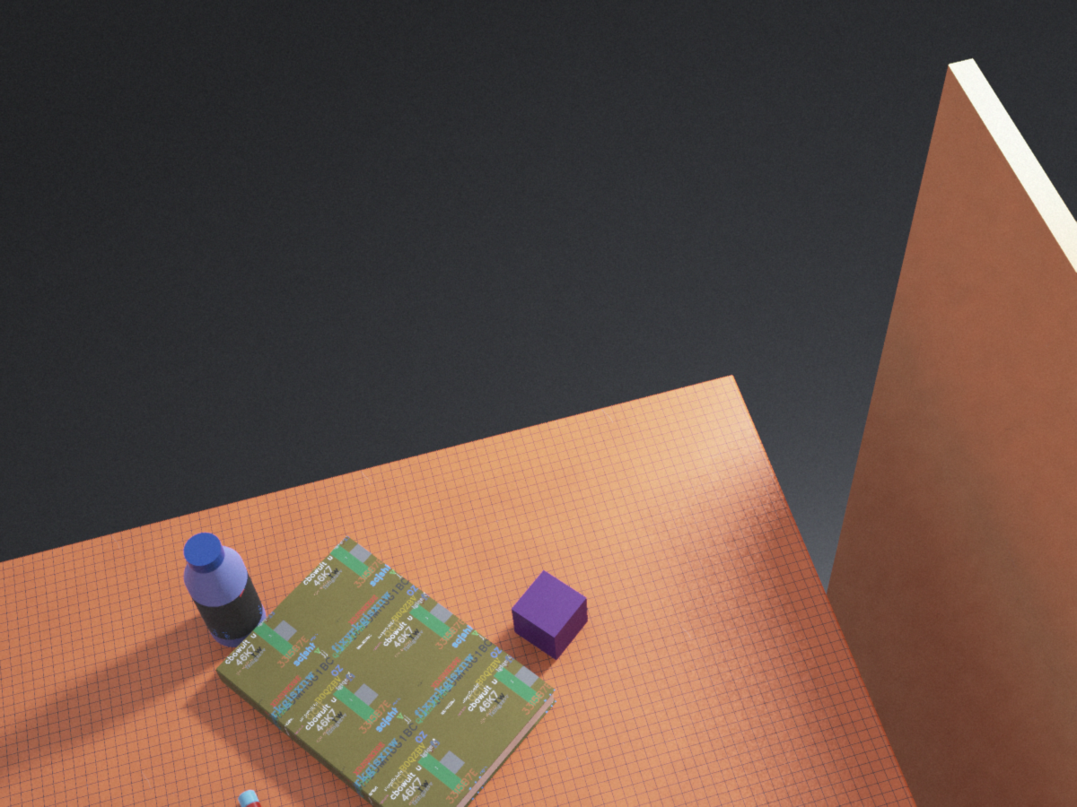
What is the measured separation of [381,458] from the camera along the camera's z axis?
2192 millimetres

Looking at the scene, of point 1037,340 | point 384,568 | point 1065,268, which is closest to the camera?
point 1065,268

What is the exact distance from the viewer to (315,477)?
7.153ft

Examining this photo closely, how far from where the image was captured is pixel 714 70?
2600 mm

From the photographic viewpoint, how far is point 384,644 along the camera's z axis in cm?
125.9

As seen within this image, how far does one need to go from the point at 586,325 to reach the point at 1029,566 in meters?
1.131

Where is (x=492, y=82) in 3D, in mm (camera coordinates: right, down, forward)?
(-80, -554, 2612)

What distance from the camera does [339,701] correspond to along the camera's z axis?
48.52 inches

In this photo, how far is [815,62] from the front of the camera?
8.524ft

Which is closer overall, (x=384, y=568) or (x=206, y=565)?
(x=206, y=565)

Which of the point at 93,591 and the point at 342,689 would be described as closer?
the point at 342,689

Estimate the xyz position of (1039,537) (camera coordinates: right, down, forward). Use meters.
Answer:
(0.405, 0.108, 1.225)

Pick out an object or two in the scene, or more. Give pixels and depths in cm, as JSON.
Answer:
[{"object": "book", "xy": [386, 685], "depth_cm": 123.8}]

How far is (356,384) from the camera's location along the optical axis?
2269 millimetres

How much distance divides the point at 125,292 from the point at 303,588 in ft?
4.049

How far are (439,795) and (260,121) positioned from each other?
1.658 metres

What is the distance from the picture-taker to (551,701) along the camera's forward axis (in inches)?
48.97

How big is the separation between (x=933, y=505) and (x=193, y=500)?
1132 millimetres
